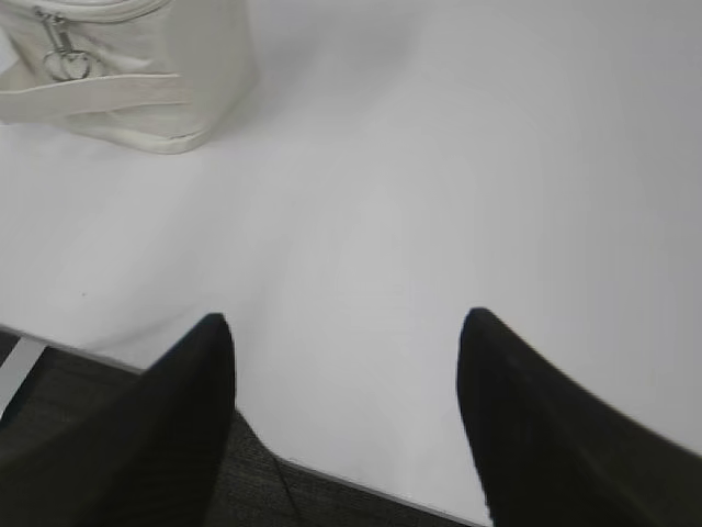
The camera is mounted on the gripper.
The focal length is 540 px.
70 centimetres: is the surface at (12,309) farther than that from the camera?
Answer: no
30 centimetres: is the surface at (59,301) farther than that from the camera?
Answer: yes
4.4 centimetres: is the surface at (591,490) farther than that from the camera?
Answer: yes
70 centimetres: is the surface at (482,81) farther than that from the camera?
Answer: no
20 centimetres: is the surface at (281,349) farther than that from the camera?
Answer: yes
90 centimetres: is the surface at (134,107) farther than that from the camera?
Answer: no
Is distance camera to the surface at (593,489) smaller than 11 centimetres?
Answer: yes
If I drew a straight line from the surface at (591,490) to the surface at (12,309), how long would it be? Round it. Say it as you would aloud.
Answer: forty-two centimetres
